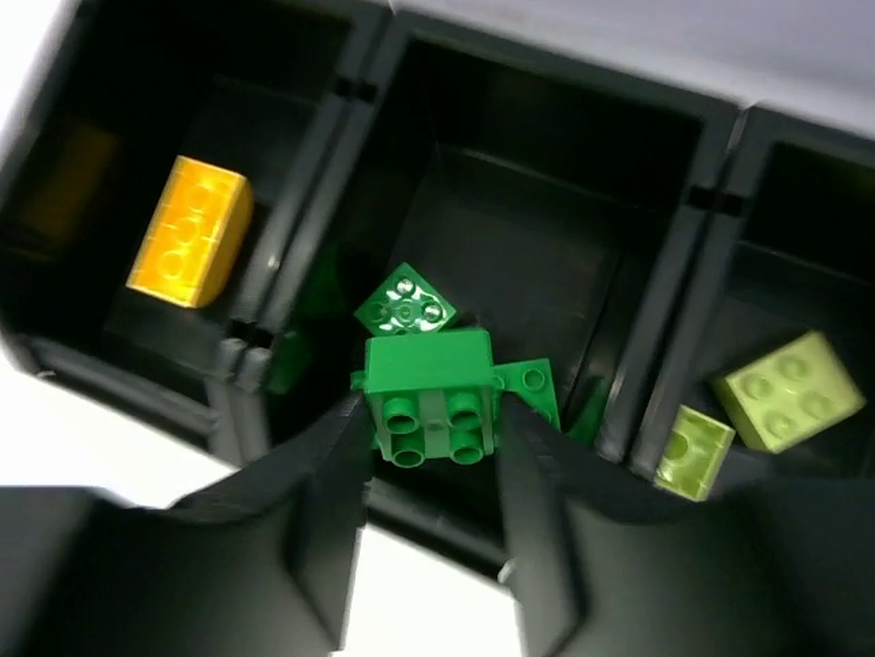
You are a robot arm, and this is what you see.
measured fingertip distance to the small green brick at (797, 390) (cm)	14.8
